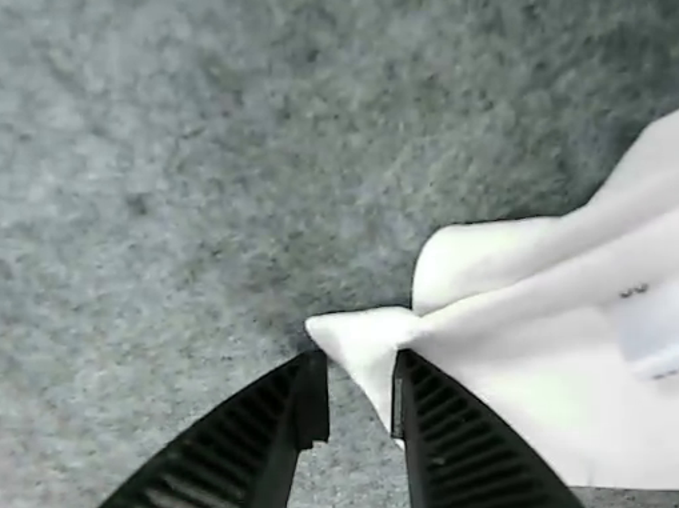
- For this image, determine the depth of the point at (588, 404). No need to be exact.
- 126 millimeters
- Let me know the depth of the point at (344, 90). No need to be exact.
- 92 millimeters
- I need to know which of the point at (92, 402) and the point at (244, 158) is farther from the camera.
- the point at (92, 402)
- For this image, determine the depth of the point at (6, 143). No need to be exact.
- 93 millimeters
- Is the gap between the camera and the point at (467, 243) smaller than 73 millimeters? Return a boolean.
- false
